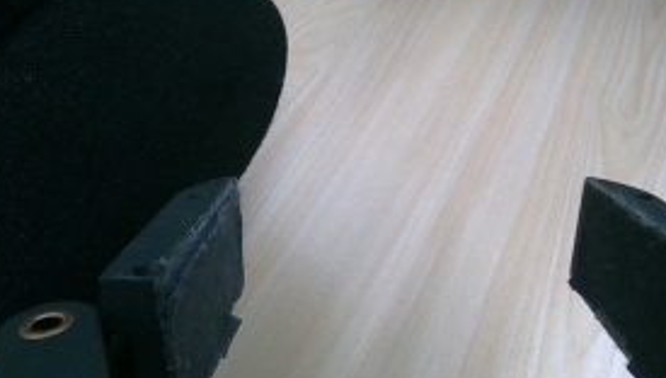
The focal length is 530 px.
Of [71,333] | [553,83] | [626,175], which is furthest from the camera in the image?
[553,83]

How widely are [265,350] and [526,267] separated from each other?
108 millimetres

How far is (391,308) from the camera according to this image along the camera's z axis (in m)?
0.202

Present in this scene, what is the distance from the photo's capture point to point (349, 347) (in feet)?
0.635

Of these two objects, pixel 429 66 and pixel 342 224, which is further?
pixel 429 66

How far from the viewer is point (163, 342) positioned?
2.77 inches

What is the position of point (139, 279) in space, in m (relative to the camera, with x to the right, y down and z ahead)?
(-0.024, 0.011, 0.068)

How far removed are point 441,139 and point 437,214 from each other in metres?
0.045

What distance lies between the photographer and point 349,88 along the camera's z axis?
0.282 metres

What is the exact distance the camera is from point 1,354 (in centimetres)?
6.2

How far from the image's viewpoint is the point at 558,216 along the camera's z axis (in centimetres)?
22.4

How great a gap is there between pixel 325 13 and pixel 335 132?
0.341 ft

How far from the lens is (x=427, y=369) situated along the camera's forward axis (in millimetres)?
187

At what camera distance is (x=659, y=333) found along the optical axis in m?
0.076

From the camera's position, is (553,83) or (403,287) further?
(553,83)

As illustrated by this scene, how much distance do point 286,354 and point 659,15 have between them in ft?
0.989

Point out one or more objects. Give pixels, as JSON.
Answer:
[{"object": "cap", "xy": [32, 107]}]

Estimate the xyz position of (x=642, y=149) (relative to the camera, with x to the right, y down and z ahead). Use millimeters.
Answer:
(151, -19, 246)
